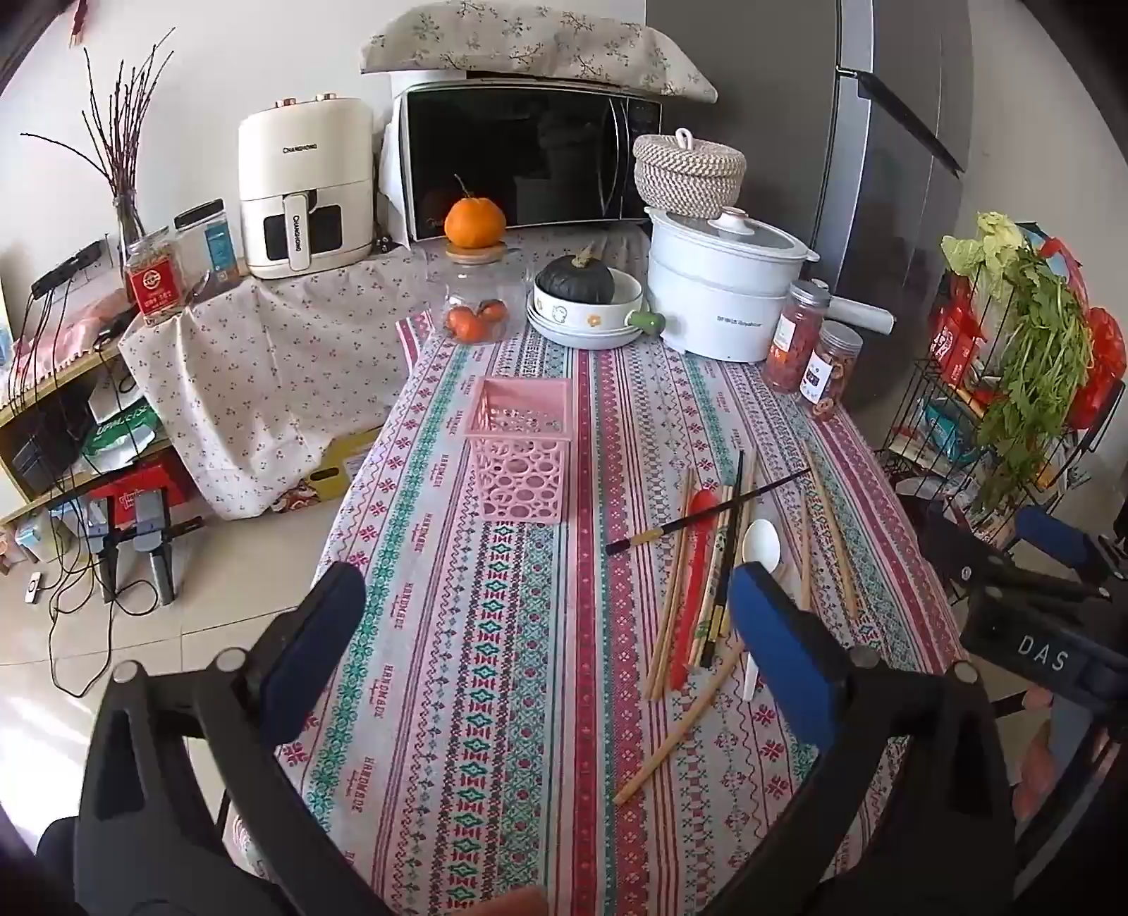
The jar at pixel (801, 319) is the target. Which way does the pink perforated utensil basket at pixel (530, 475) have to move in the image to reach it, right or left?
right
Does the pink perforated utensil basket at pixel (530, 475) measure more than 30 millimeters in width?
yes
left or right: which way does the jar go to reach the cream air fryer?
left
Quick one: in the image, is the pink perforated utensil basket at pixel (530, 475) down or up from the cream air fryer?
down
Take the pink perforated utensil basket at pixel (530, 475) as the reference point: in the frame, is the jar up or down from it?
up
